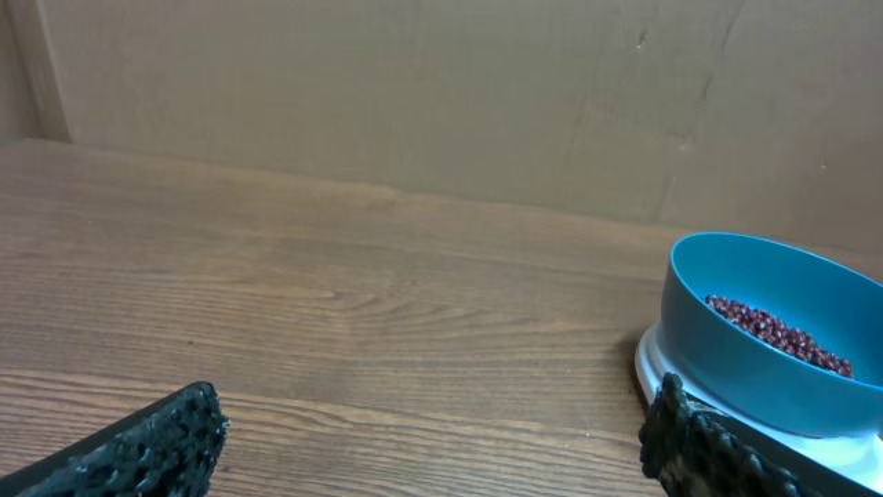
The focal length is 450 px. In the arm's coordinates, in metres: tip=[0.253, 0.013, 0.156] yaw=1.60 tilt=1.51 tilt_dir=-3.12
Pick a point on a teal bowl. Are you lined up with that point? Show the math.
Teal bowl: at (798, 398)
Spot straight below the gripper: below the picture
Gap right in the picture ≈ 0.214 m
Gap up in the picture ≈ 0.109 m
Picture right, in the arm's axes = (cos(yaw), sin(yaw)) = (cos(1.60), sin(1.60)) = (-0.029, 1.000)
Picture up, in the arm's axes = (-sin(yaw), cos(yaw)) = (-1.000, -0.029)
Move = gap right * picture right + gap up * picture up = 0.214 * (-0.029, 1.000) + 0.109 * (-1.000, -0.029) = (-0.115, 0.211) m
Goal = tip + move = (0.253, 0.013) + (-0.115, 0.211) = (0.138, 0.224) m
Length of the move = sqrt((-0.115)^2 + 0.211^2) = 0.240 m
Lined up (within 0.02 m)? 0.240 >= 0.02, so no
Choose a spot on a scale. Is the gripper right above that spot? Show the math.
Scale: at (850, 456)
Spot straight below the gripper: below the picture
Gap right in the picture ≈ 0.276 m
Gap up in the picture ≈ 0.111 m
Picture right, in the arm's axes = (cos(yaw), sin(yaw)) = (cos(1.60), sin(1.60)) = (-0.029, 1.000)
Picture up, in the arm's axes = (-sin(yaw), cos(yaw)) = (-1.000, -0.029)
Move = gap right * picture right + gap up * picture up = 0.276 * (-0.029, 1.000) + 0.111 * (-1.000, -0.029) = (-0.119, 0.273) m
Goal = tip + move = (0.253, 0.013) + (-0.119, 0.273) = (0.134, 0.286) m
Length of the move = sqrt((-0.119)^2 + 0.273^2) = 0.298 m
Lined up (within 0.02 m)? 0.298 >= 0.02, so no
